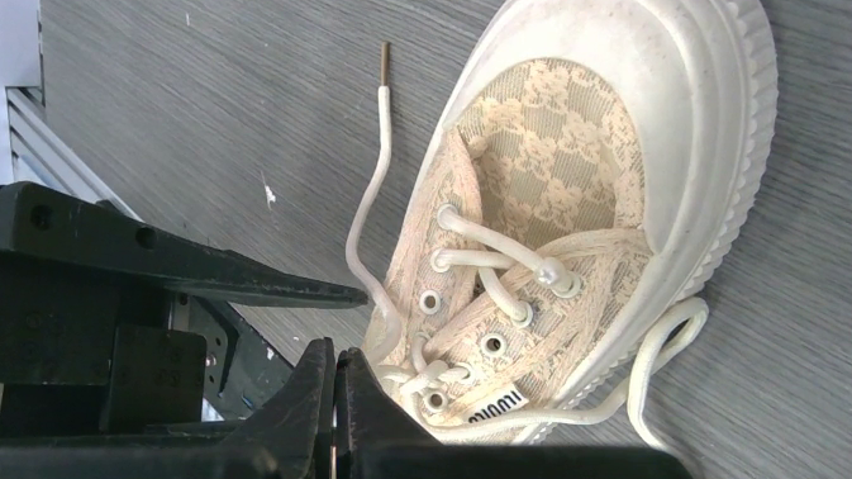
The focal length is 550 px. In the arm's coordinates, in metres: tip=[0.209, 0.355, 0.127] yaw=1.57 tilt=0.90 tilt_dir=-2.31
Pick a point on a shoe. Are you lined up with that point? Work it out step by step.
Shoe: at (590, 171)
Going straight down, the gripper lands at: (451, 306)
Gap right in the picture ≈ 0.035 m
Gap up in the picture ≈ 0.047 m
Picture right, in the arm's axes = (cos(yaw), sin(yaw)) = (cos(1.57), sin(1.57)) = (0.001, 1.000)
Picture up, in the arm's axes = (-sin(yaw), cos(yaw)) = (-1.000, 0.001)
Move = gap right · picture right + gap up · picture up = 0.035 · (0.001, 1.000) + 0.047 · (-1.000, 0.001) = (-0.047, 0.035) m
Target = tip + move = (0.209, 0.355) + (-0.047, 0.035) = (0.162, 0.390) m
Length of the move = √((-0.047)² + 0.035²) = 0.059 m
Lined up (within 0.02 m)? 0.059 ≥ 0.02, so no
